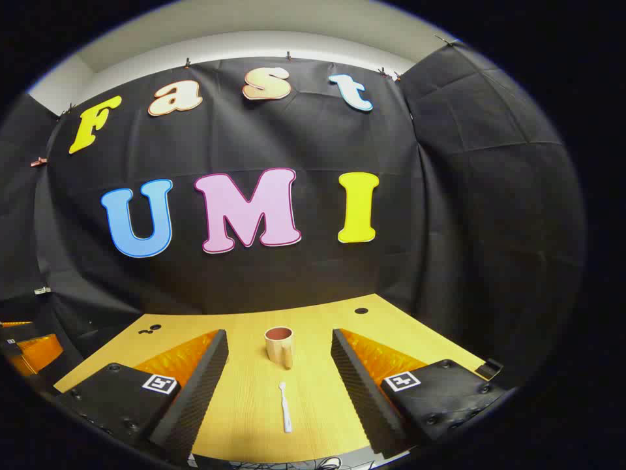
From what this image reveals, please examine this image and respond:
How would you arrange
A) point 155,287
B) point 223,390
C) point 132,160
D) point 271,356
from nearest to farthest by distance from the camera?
point 223,390 < point 271,356 < point 132,160 < point 155,287

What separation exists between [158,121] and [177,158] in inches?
9.48

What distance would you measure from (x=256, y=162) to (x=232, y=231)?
29.3cm

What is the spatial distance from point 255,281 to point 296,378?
451 millimetres

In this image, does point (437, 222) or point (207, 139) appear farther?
point (437, 222)

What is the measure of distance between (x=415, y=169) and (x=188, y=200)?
0.997 m

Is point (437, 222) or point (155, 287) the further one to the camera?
point (437, 222)

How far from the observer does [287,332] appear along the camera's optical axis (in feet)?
1.688

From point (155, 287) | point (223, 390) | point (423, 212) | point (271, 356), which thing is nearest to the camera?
point (223, 390)

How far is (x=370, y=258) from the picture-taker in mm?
875

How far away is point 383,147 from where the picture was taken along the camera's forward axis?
2.734 ft

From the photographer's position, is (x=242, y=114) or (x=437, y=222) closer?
(x=242, y=114)

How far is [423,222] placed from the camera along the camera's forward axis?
0.925 metres

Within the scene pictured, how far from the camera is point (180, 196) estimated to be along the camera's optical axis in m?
0.616

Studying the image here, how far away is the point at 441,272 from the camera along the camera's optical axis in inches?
32.60

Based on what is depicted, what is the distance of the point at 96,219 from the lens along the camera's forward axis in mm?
497

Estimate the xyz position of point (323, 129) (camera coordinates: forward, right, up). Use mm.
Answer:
(745, 58, 475)

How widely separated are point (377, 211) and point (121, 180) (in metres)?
1.050

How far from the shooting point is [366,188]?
823 millimetres

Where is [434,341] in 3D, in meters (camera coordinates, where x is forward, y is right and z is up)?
(0.467, 0.378, -0.339)

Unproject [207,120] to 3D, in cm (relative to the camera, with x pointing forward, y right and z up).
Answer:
(60.3, -37.0, 49.7)

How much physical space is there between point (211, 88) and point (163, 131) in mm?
286

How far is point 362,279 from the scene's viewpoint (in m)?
0.884
